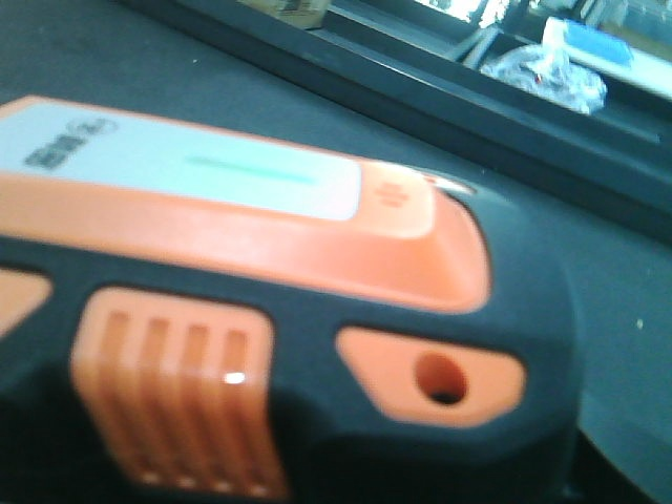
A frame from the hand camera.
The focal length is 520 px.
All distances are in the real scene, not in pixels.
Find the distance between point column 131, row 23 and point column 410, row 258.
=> Around 0.835 meters
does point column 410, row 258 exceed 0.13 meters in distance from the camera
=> No
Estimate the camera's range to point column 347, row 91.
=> Around 0.734 meters
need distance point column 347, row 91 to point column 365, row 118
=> Around 0.046 meters
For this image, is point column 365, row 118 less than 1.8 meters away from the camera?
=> Yes
